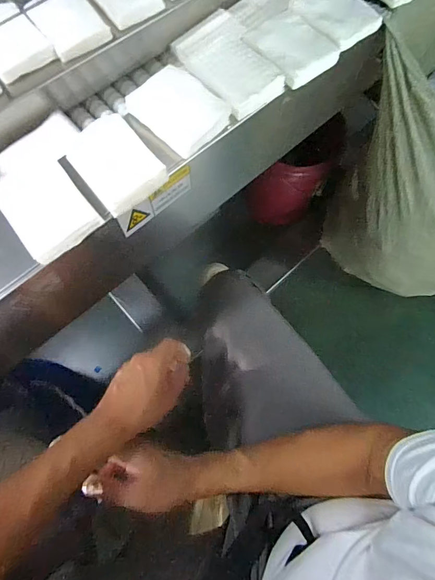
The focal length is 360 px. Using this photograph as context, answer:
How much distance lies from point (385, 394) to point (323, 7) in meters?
1.284

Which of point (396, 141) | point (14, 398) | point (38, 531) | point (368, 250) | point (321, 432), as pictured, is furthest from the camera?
point (368, 250)

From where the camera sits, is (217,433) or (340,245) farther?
(340,245)

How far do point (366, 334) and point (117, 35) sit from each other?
4.154 feet

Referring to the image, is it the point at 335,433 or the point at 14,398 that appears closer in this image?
the point at 335,433

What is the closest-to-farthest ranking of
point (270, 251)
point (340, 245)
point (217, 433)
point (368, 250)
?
point (217, 433) → point (368, 250) → point (340, 245) → point (270, 251)

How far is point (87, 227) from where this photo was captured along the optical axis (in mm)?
368

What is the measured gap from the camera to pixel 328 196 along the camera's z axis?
1.164 m

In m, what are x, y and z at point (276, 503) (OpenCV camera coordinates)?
(0.076, 0.277, 0.473)

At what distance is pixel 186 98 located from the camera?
1.350 ft

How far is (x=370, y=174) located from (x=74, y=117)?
59.9 centimetres

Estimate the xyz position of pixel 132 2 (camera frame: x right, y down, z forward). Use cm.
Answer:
(-10.9, -36.9, 46.7)

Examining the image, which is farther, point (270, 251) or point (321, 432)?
point (270, 251)

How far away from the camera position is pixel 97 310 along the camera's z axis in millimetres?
1088

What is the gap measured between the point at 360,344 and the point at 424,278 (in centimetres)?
46.0

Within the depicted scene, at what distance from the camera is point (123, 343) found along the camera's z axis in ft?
3.756

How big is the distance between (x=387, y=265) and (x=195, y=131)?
764 mm

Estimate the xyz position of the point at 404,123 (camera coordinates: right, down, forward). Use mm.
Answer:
(312, -277, 608)

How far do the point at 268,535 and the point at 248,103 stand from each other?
516 millimetres

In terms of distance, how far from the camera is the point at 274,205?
1.214 meters

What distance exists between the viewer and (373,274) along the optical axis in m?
1.078

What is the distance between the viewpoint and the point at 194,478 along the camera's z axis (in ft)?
1.418

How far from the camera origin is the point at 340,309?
4.785 ft
